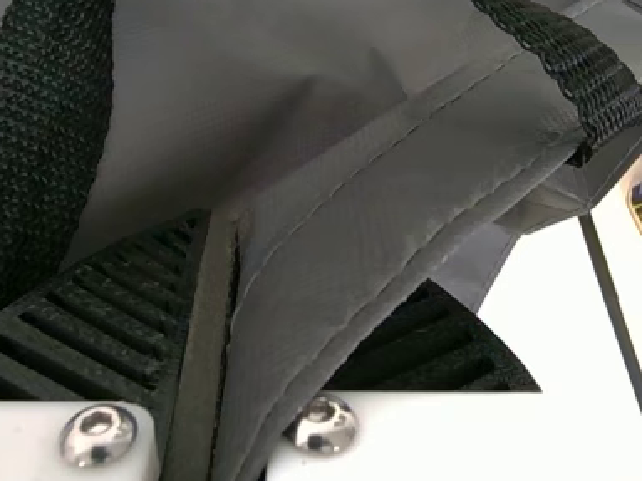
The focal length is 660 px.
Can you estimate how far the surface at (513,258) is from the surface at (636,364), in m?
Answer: 0.13
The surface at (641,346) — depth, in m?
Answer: 0.51
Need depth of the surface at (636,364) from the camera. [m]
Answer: 0.50
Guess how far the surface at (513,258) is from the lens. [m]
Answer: 0.47
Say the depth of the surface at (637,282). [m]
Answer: 0.53
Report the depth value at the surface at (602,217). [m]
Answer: 0.53
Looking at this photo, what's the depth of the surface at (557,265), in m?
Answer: 0.49
